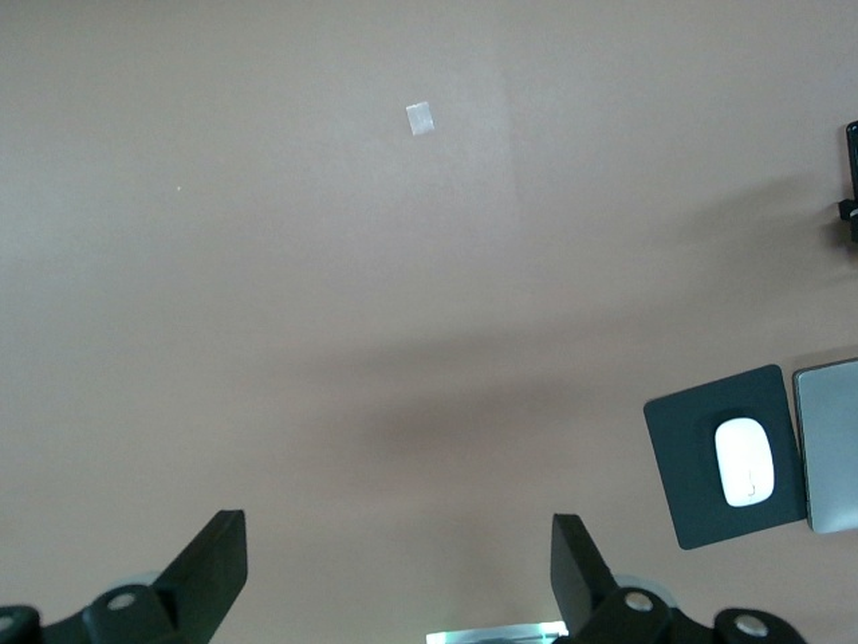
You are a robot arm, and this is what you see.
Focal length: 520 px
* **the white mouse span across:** 59mm.
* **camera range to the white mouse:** 595mm.
